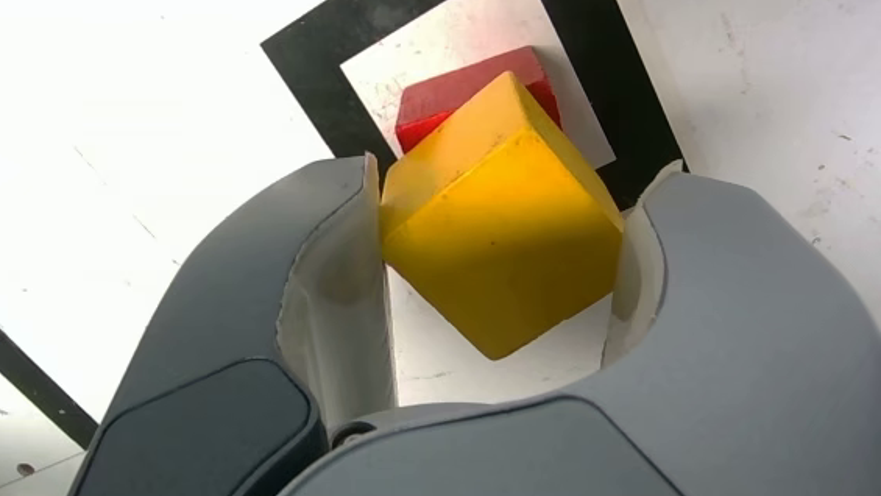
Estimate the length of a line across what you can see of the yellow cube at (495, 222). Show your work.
Actual size ≈ 5.2 cm
Edge pixels: (425, 138), (573, 314)
Size in the image = √((573 - 425)² + (314 - 138)²) = 230 px
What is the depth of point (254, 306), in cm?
8.2
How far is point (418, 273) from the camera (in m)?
0.122
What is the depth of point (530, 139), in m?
0.108
